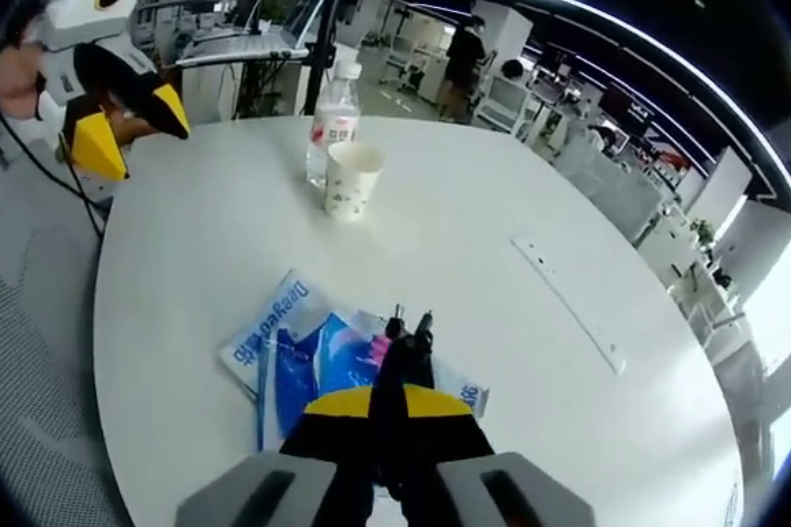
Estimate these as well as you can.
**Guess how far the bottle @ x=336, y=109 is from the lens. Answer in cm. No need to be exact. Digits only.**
32

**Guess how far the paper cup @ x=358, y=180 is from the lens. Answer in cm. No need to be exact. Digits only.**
31

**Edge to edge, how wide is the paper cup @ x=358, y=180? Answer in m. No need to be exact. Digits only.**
0.06

